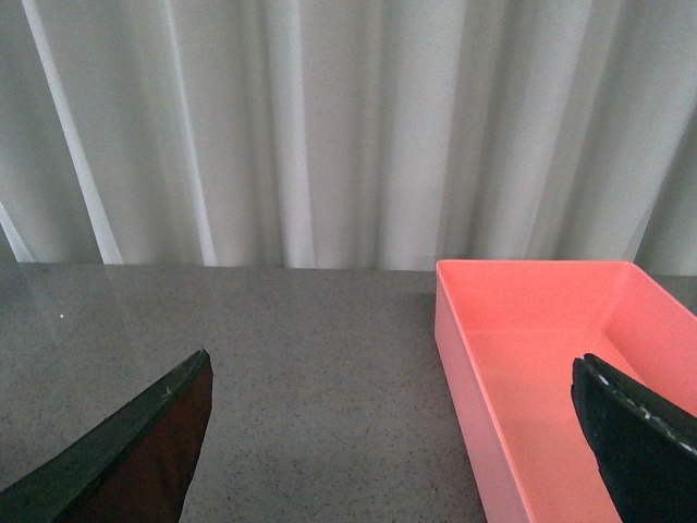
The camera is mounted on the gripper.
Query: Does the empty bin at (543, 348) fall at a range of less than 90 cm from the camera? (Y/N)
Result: Y
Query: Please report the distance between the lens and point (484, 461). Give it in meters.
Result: It's about 0.346 m away.
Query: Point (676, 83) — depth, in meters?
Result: It's roughly 0.523 m from the lens.
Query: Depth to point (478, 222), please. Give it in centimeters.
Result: It's 70.9 cm away.
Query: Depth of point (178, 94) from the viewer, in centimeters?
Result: Estimated at 56.8 cm.
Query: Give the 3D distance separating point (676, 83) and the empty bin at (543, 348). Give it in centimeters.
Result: The distance is about 36.1 cm.
